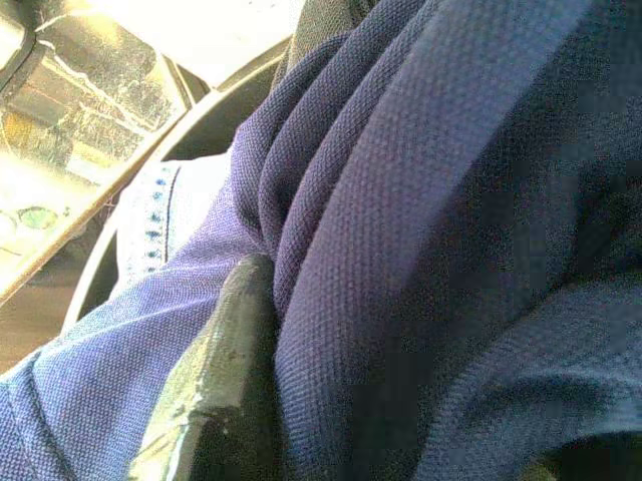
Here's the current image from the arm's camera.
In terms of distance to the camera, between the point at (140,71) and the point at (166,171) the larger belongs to the point at (140,71).
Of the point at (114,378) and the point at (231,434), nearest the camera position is the point at (231,434).
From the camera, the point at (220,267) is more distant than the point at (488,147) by 53 millimeters.
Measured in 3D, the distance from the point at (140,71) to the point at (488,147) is 384 millimeters.
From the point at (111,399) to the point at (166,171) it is 130 millimeters.
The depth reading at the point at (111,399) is 88 millimeters.
